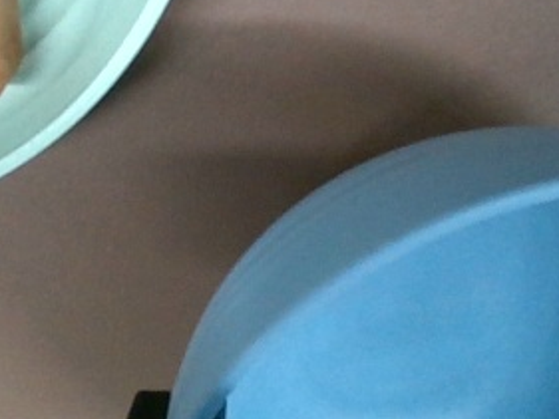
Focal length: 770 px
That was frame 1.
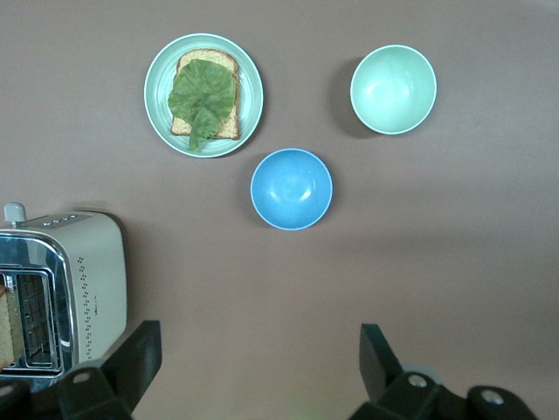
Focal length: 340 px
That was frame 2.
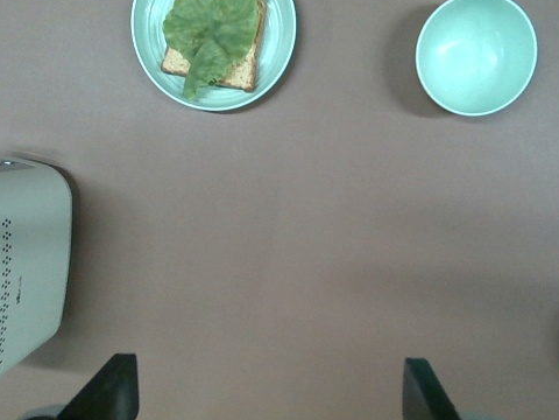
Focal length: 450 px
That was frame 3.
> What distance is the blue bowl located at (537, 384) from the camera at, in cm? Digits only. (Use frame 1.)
19.1
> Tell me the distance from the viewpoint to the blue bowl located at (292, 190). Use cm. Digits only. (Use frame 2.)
59.7
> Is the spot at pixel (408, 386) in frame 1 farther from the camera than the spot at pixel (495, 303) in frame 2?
No.
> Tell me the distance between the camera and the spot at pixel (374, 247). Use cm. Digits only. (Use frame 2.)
62.9
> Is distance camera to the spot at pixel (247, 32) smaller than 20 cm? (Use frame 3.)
No.
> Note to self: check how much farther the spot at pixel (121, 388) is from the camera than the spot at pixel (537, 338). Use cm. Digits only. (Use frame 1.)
4.1
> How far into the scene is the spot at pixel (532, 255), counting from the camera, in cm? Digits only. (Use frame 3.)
58.0
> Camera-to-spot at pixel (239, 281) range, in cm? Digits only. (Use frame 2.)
64.3
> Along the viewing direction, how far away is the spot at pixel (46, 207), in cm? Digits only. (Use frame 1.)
19.4
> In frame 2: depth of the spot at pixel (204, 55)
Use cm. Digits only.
55.0
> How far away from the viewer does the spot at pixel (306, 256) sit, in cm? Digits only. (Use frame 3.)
60.3
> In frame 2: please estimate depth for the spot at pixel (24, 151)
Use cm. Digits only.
60.3
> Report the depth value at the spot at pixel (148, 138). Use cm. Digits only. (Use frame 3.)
59.5
